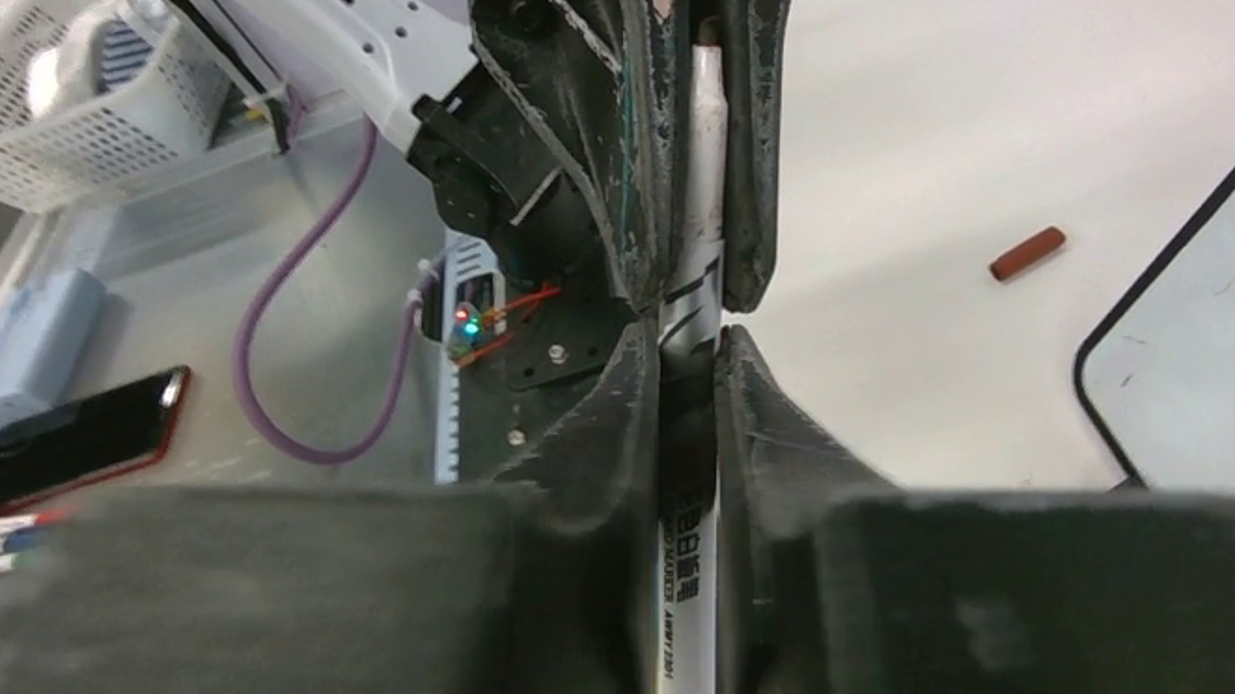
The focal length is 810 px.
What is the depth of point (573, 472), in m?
0.081
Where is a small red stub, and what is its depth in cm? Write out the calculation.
Location: (1028, 254)
Edges: (993, 274), (1061, 231)
Size in pixels = √((1061 − 993)² + (274 − 231)²) = 80 px
True size ≈ 4.5 cm
Depth = focal length × true size / size in pixels = 810 × 4.5 / 80 = 45.6 cm
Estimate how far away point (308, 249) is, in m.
0.619
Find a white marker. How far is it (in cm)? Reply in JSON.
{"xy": [687, 288], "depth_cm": 12.2}
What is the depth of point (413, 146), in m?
0.413
